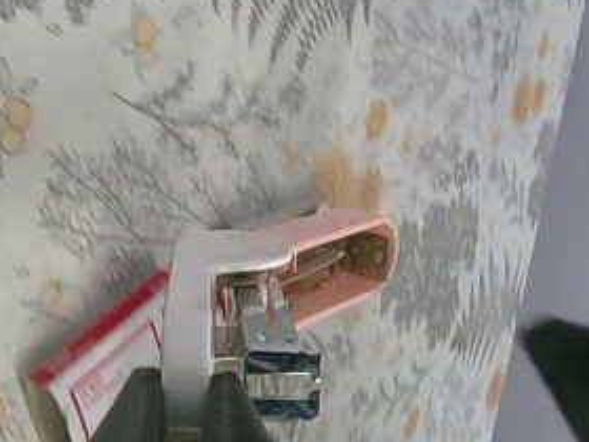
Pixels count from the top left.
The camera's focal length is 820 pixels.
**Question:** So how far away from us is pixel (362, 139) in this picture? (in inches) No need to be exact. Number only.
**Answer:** 17

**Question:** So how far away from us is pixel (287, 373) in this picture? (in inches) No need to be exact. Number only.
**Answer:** 6

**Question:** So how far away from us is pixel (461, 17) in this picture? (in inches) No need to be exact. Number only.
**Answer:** 20

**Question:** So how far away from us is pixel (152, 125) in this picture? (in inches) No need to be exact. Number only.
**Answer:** 11

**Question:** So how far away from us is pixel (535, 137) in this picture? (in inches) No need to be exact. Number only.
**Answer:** 27

